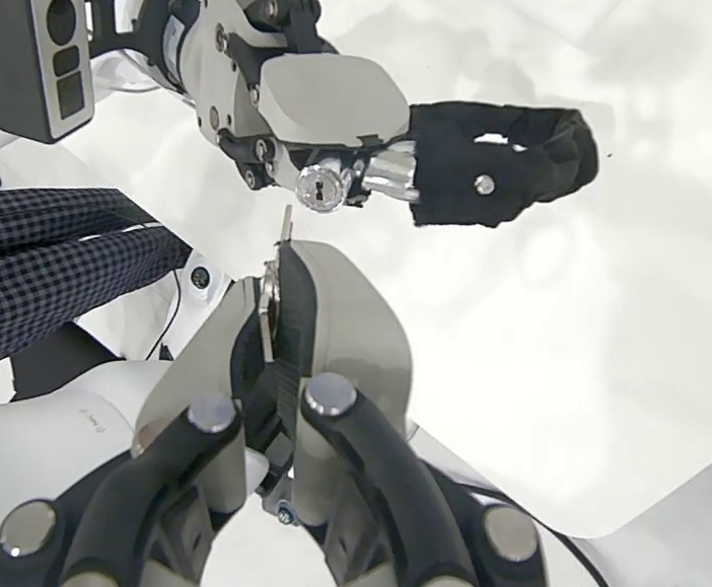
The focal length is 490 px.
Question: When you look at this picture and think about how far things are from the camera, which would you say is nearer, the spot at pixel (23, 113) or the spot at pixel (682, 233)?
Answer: the spot at pixel (23, 113)

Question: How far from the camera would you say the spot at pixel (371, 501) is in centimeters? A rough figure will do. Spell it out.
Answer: seven centimetres

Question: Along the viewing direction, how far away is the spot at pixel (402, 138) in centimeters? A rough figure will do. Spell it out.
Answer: nineteen centimetres

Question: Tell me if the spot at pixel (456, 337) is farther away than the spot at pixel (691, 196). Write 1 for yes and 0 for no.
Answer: 1

